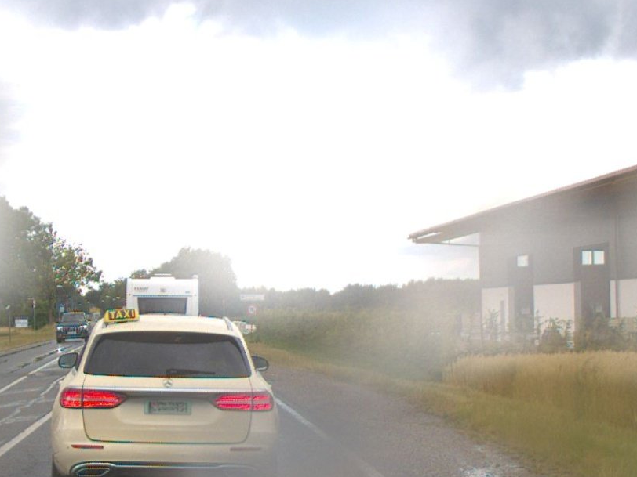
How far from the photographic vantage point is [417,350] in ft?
125

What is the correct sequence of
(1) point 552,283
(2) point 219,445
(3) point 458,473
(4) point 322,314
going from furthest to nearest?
1. (1) point 552,283
2. (4) point 322,314
3. (3) point 458,473
4. (2) point 219,445

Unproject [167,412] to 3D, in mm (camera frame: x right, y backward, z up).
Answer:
(-1107, -9203, -1220)

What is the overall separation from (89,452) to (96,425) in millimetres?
200

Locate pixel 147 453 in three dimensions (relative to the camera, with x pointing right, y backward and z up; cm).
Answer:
(-123, -905, -148)

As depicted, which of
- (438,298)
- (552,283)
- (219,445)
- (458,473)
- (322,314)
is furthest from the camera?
(552,283)

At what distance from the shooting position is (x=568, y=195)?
204ft

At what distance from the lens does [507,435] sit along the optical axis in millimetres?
17119

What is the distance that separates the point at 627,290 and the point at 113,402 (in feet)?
200

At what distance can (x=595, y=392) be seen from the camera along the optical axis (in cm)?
2188

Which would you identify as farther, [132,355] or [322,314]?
[322,314]

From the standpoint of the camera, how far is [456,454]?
14627 mm

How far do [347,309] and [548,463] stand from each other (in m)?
40.9

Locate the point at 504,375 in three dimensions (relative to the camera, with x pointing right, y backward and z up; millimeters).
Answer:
(4076, -28336, -2881)

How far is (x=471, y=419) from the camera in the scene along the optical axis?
1917 cm

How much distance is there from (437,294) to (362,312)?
1128 centimetres

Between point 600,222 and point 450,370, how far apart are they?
40.9m

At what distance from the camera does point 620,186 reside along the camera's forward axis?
62510 mm

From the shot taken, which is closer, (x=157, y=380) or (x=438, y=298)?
(x=157, y=380)

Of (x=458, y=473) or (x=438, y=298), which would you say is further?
(x=438, y=298)

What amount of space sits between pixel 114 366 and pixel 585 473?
533 cm

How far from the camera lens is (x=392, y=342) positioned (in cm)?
4325

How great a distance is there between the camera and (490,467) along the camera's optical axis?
43.3 ft
